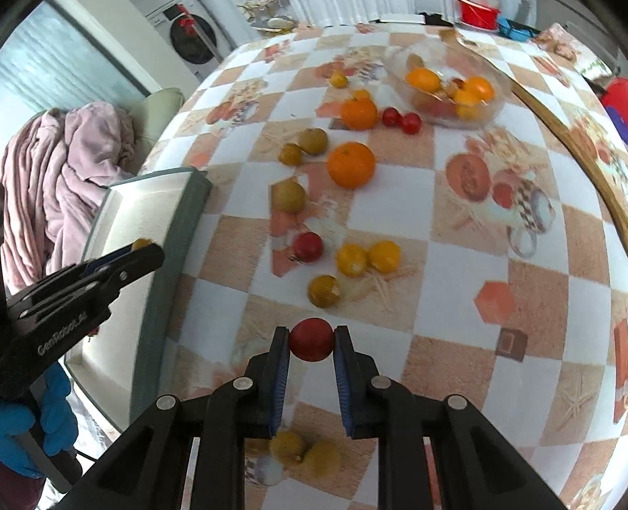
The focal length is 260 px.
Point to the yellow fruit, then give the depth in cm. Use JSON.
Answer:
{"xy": [140, 243], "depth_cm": 15.6}

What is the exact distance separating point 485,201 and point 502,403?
0.151 meters

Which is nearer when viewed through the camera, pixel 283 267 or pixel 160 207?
pixel 283 267

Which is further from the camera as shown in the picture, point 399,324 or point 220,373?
point 220,373

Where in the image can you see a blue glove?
(30, 422)

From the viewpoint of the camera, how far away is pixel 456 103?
15.4 centimetres

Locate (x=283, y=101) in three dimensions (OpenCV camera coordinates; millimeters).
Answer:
(-38, -200, 287)

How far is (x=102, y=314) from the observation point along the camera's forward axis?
87 mm

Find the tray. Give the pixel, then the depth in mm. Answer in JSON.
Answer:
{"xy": [149, 203], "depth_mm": 288}

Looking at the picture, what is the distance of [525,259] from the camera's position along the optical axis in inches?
5.57

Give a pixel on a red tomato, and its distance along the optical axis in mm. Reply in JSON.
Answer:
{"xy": [311, 338], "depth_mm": 108}

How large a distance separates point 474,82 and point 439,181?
0.415 feet

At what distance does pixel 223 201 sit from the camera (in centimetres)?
24.8

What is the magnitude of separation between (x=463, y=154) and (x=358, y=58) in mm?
230

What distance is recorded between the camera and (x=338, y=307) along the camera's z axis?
0.575ft

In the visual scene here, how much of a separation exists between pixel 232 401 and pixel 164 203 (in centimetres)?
28.9

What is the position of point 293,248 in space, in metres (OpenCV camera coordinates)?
(-0.015, -0.004, 0.184)

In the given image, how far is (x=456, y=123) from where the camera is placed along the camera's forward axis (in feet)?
0.610

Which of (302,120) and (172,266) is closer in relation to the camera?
(172,266)

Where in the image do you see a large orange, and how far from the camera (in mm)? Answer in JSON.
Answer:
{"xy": [351, 165], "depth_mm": 182}

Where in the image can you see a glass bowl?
[456, 91]

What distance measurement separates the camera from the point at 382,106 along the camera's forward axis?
0.768 feet

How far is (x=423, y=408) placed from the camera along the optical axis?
0.064m
